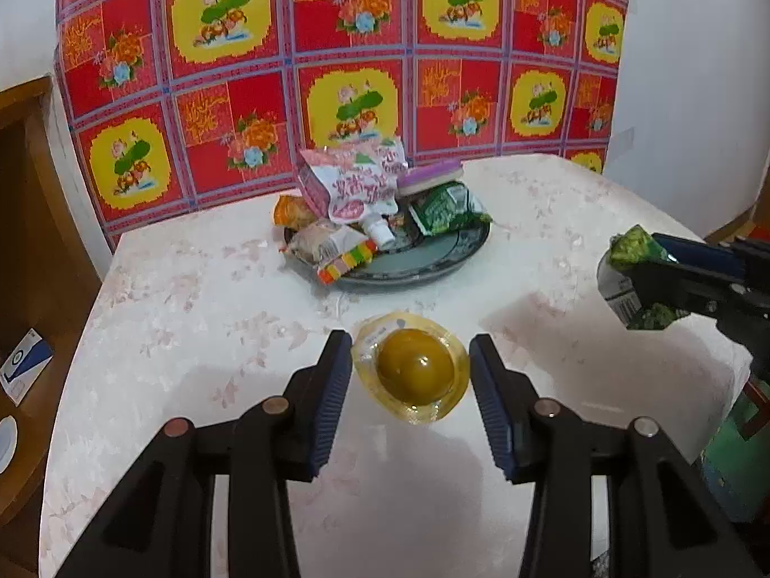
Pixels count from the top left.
Does the packet near column 448, row 207 fail to be nearer the camera than the yellow jelly cup? yes
Does a band rising from the image's bottom edge touch the packet near column 448, row 207 before it touches the yellow jelly cup? no
